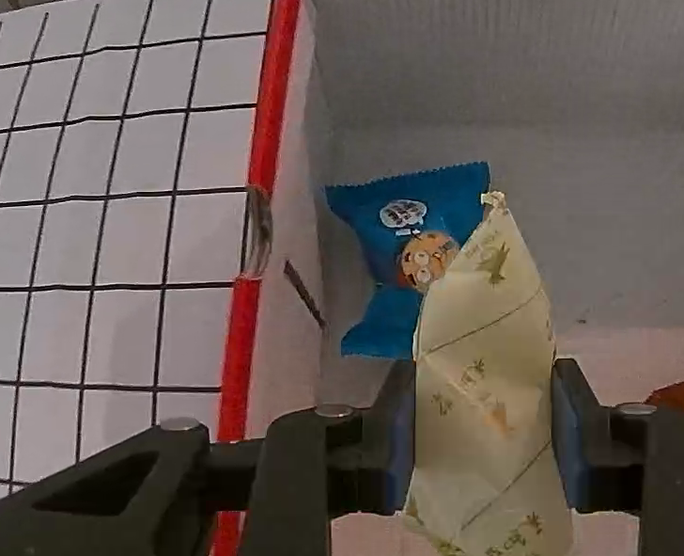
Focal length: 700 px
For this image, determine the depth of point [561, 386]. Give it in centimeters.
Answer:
12.4 centimeters
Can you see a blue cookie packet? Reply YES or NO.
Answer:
YES
